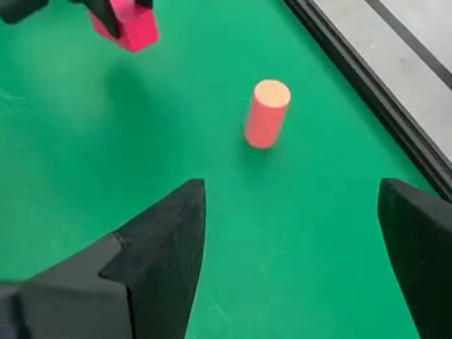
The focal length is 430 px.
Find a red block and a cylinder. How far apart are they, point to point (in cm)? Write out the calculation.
Red block: at (136, 16), depth ~ 34.3 cm
Cylinder: at (270, 95), depth ~ 33.8 cm
Difference across the image ~ 12.5 cm
Depth difference = 34.3 - 33.8 = 0.5 cm
Distance = sqrt(difference across the image**2 + depth difference**2) = sqrt(12.5**2 + 0.5**2) = 12.5 cm
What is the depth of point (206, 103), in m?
0.401
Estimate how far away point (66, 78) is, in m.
0.393
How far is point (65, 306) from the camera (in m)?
0.042
